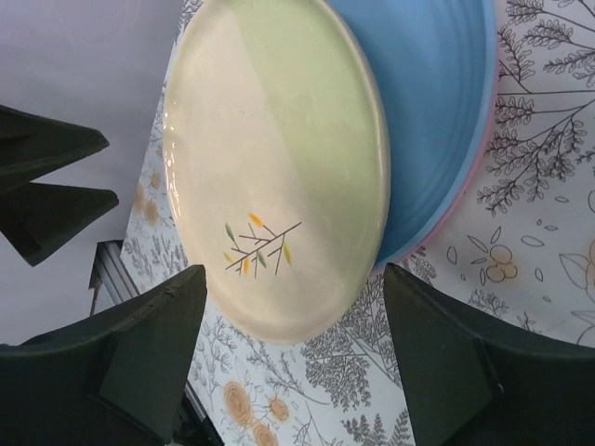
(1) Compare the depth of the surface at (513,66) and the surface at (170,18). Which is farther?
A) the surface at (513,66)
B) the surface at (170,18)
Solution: B
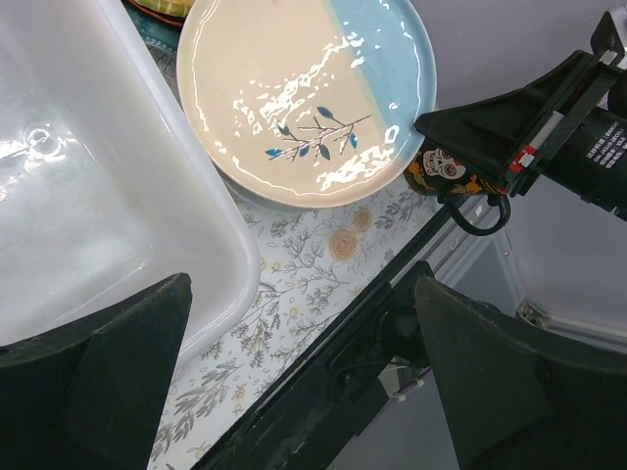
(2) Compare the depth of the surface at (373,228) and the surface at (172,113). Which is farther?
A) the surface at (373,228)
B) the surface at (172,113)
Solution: A
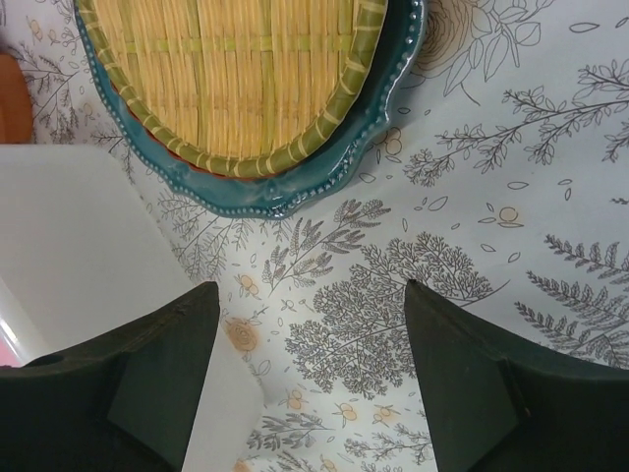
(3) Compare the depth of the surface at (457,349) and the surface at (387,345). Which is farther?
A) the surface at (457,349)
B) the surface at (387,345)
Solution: B
